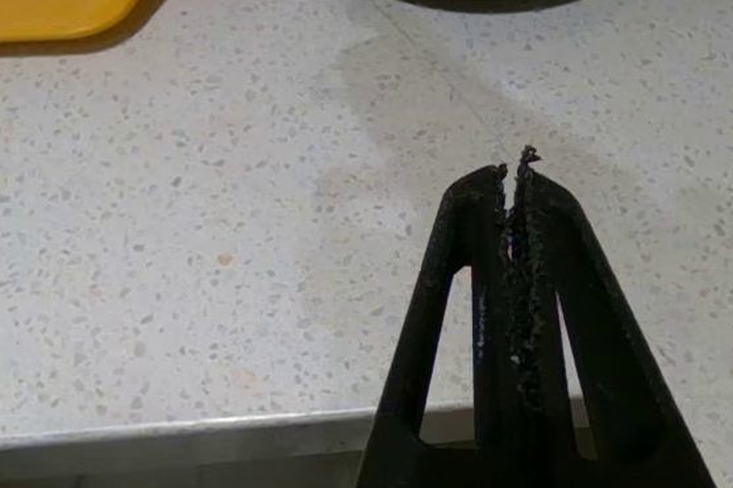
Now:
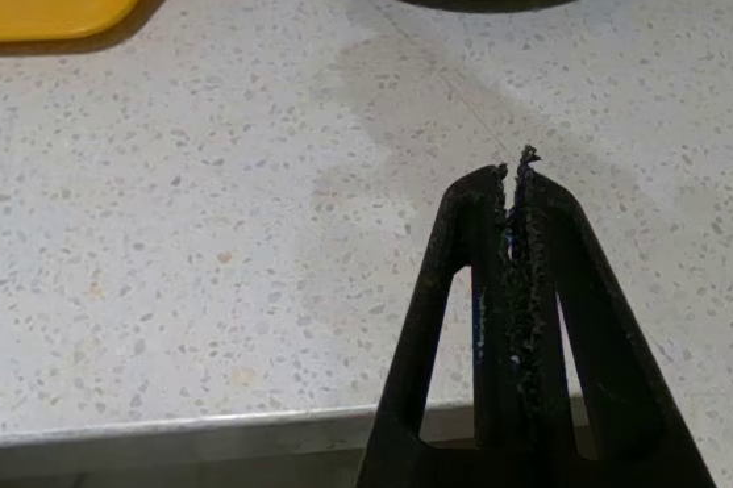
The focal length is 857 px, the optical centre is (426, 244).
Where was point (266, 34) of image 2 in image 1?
[266, 34]
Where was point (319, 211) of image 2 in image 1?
[319, 212]
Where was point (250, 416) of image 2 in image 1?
[251, 418]
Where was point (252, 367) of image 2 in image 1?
[252, 369]
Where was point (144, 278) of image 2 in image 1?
[144, 279]
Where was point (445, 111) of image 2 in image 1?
[446, 111]
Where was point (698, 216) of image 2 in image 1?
[700, 217]
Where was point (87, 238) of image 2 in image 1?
[87, 240]
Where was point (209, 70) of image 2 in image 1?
[210, 70]
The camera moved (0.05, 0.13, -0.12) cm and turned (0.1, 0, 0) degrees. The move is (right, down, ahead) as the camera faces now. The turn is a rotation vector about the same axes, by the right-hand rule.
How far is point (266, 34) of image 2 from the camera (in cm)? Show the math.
Match in image 1: (266, 34)
Lens distortion: small
With the camera's turn undone = (266, 34) rotated by (-0.1, 0, 0) degrees = (266, 36)
Shift in y = 36 - 34 = 2 px, too small to triangulate
Depth by eye ≈ 36.6 cm
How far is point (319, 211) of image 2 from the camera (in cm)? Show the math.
Match in image 1: (319, 212)
Lens distortion: small
With the camera's turn undone = (319, 212) rotated by (-0.1, 0, 0) degrees = (319, 213)
Shift in y = 213 - 211 = 2 px, too small to triangulate
Depth by eye ≈ 32.3 cm
